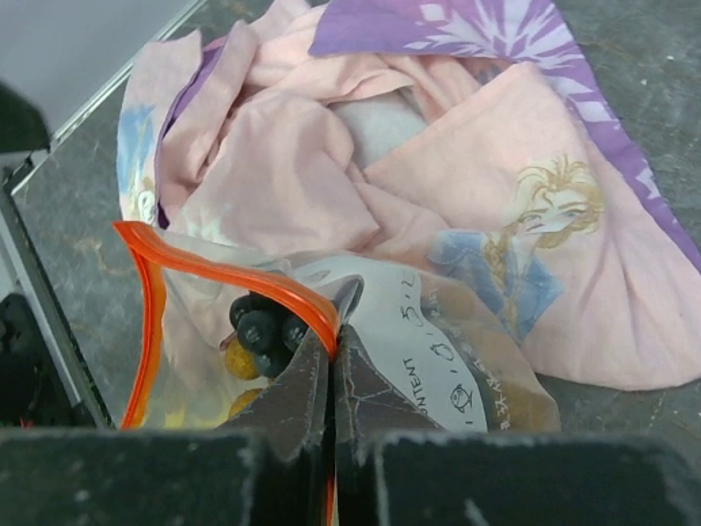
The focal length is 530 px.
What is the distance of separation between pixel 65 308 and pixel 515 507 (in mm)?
549

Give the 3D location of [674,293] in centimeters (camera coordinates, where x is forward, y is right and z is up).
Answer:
(31.2, 19.0, -1.8)

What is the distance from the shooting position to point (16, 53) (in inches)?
22.37

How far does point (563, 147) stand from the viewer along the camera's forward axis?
0.336 m

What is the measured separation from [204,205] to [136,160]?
128 millimetres

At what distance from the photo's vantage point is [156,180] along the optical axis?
421mm

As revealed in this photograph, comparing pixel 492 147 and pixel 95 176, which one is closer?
pixel 492 147

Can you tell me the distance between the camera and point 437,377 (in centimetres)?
17.5

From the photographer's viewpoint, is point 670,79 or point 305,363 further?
point 670,79

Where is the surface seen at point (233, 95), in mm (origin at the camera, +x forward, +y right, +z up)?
(449, -99, 142)

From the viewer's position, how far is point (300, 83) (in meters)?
0.439

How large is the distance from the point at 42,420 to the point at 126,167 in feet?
0.769

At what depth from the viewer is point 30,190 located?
1.870 ft

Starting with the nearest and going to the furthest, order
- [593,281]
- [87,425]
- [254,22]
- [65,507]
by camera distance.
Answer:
1. [65,507]
2. [593,281]
3. [87,425]
4. [254,22]

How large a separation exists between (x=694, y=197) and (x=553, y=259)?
0.112m

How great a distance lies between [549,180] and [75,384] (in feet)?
1.410

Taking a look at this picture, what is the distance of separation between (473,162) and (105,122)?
40.3 cm

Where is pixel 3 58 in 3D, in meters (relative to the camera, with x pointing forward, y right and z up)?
(0.564, -0.377, 0.221)

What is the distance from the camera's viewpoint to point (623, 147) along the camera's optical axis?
1.189 ft

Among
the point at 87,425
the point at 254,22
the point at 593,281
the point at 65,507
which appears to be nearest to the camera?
the point at 65,507

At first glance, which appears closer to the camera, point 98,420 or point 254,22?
point 98,420

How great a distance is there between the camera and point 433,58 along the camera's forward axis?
0.403 m

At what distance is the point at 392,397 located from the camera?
92 millimetres
